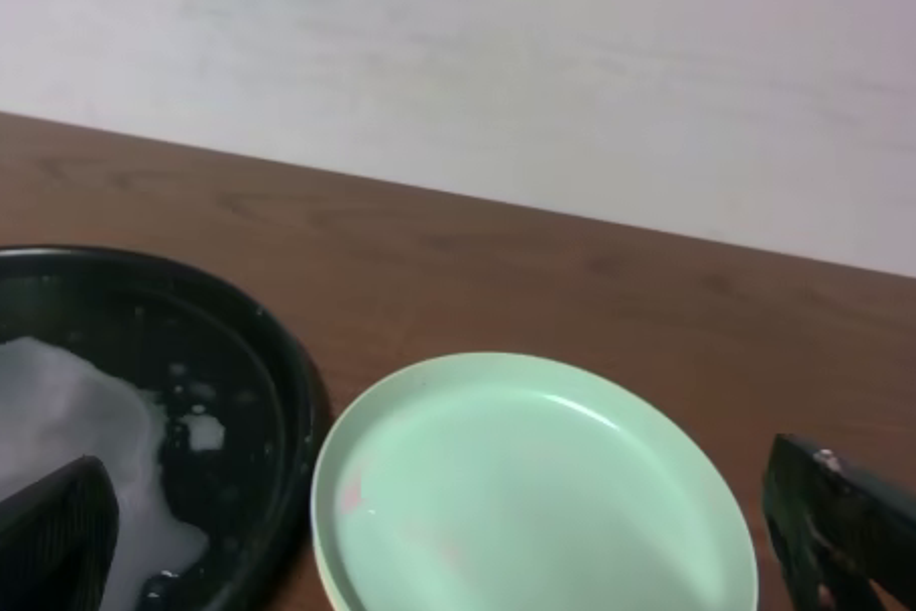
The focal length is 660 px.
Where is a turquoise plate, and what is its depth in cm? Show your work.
Position in the image: (525, 497)
Endpoints: (311, 490), (731, 490)
Size in the image = 731 - 311 = 420 px
Physical size ≈ 18.6 cm
Distance from the camera = focal length × physical size / size in the image = 660 × 18.6 / 420 = 29.2 cm
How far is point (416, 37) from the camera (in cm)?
58.5
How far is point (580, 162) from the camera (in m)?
0.595
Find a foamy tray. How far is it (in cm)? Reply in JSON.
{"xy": [265, 355], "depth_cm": 38.3}
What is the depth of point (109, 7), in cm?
65.0
